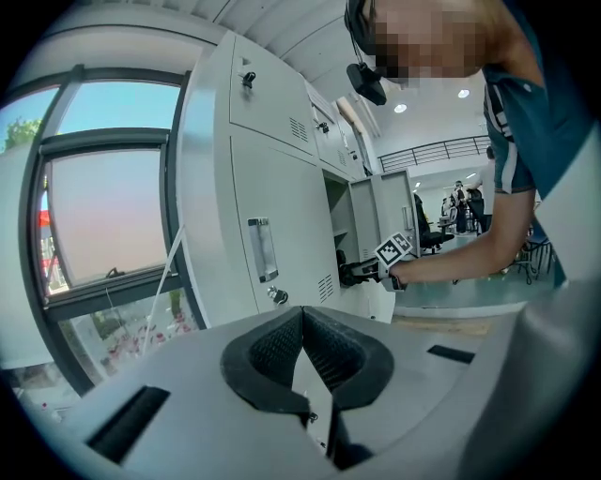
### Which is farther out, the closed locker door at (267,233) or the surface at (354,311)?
the surface at (354,311)

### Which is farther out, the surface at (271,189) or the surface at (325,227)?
the surface at (325,227)

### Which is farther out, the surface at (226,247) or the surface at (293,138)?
the surface at (293,138)

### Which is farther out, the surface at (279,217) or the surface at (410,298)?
the surface at (410,298)

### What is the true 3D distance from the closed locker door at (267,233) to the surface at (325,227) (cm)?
roughly 20.2 centimeters

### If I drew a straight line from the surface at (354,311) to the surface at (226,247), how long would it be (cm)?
roughly 60.6 centimeters

